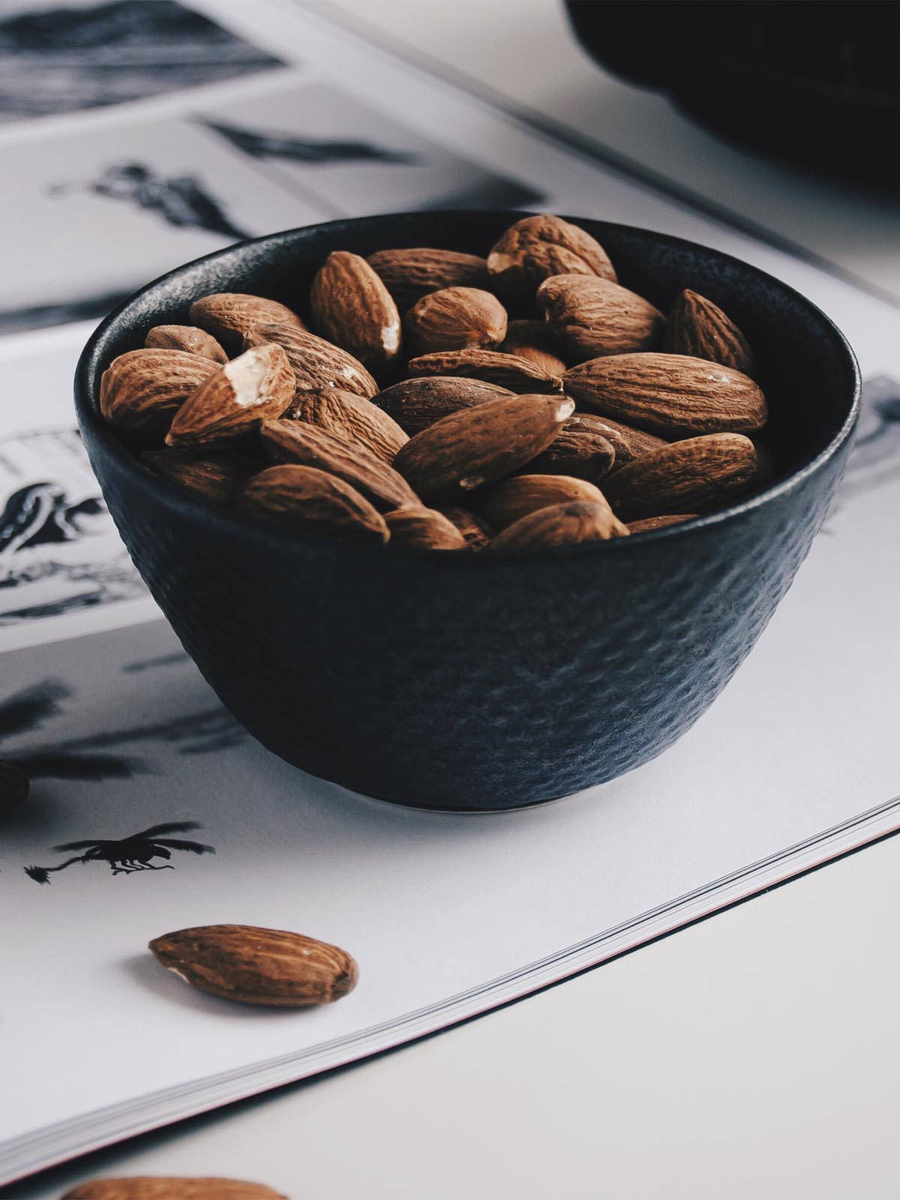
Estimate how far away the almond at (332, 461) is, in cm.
31.1
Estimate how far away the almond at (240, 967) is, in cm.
30.3
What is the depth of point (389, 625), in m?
0.30
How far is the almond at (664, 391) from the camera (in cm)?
33.3
